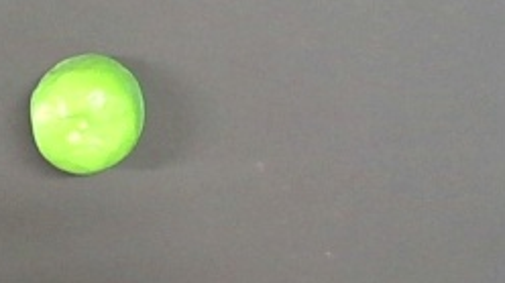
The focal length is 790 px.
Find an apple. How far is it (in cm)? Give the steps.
Location: (90, 117)
Edge pixels: (33, 135), (143, 91)
Size in pixels = sqrt((143 - 33)**2 + (135 - 91)**2) = 118 px
True size ~ 7.8 cm
Distance from the camera = focal length * true size / size in pixels = 790 * 7.8 / 118 = 52.2 cm
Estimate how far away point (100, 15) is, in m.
0.54
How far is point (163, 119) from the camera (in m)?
0.56
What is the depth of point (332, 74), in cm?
55.2
